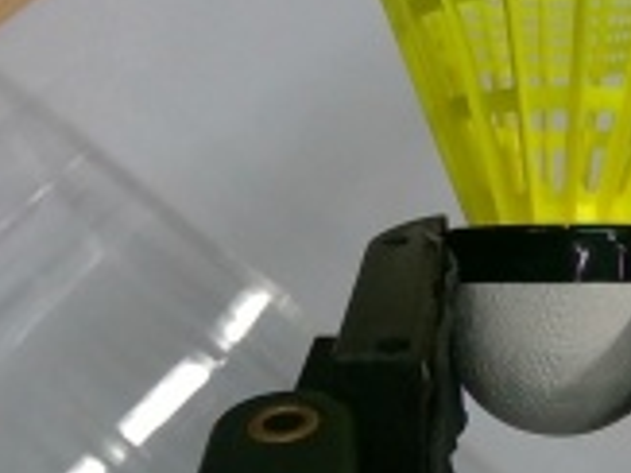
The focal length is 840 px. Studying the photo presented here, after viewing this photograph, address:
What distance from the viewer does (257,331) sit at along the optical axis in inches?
12.75

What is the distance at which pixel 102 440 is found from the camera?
31.3 cm

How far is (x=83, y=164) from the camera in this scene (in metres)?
0.358

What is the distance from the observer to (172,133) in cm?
36.1

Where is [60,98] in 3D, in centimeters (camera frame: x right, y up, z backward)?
(-10.1, 5.6, -37.2)

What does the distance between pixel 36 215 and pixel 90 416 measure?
8.4 centimetres

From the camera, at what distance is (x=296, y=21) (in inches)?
14.91

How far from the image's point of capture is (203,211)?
1.135 feet

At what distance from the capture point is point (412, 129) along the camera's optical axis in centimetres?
35.2

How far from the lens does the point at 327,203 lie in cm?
34.2

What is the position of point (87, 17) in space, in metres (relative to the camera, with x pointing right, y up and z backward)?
(-0.095, 0.093, -0.387)

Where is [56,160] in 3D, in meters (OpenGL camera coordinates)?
(-0.100, 0.030, -0.360)

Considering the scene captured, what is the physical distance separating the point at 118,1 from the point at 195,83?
0.055 meters

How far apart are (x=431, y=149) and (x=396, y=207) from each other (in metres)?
0.030

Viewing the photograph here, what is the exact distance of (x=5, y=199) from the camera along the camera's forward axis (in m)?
0.355

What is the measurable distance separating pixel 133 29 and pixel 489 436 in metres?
0.229

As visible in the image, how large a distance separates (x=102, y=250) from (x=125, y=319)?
1.19 inches
